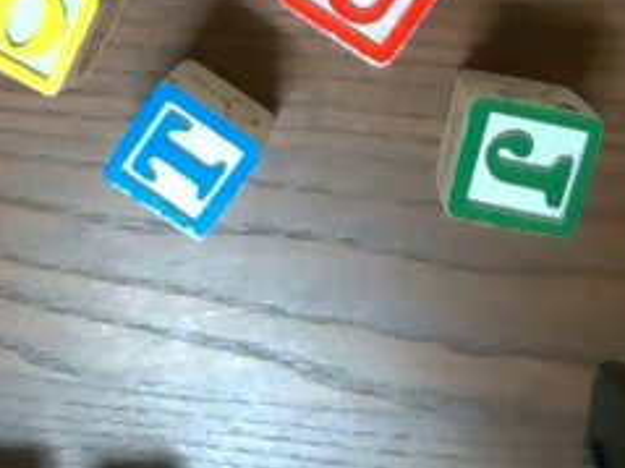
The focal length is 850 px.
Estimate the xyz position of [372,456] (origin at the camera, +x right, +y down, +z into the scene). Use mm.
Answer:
(17, 66, 267)

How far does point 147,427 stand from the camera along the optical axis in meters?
0.27

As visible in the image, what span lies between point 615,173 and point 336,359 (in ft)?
0.31

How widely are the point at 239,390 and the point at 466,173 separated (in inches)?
4.10

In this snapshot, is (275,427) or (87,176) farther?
(275,427)

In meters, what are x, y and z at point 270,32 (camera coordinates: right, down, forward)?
(-0.011, -0.053, 0.219)

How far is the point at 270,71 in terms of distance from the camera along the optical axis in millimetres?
223

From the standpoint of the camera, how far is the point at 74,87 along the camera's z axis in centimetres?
22.8

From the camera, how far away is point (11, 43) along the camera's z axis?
0.635 ft

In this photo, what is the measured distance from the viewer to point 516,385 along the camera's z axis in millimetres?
254

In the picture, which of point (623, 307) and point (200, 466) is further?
point (200, 466)

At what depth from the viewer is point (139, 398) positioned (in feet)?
0.87

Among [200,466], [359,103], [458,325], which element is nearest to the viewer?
[359,103]

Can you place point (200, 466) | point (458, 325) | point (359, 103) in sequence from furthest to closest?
point (200, 466)
point (458, 325)
point (359, 103)

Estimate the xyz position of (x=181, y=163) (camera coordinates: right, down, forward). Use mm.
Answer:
(-32, -17, 202)

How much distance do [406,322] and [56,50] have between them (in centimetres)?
12.3

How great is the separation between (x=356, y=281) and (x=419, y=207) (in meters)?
0.03

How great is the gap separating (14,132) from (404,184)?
0.362 feet

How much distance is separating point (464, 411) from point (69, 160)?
0.14 m

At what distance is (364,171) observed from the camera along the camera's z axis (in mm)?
233

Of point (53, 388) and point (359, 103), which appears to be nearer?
point (359, 103)

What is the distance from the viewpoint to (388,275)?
0.24 metres

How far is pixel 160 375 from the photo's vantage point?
26.1cm
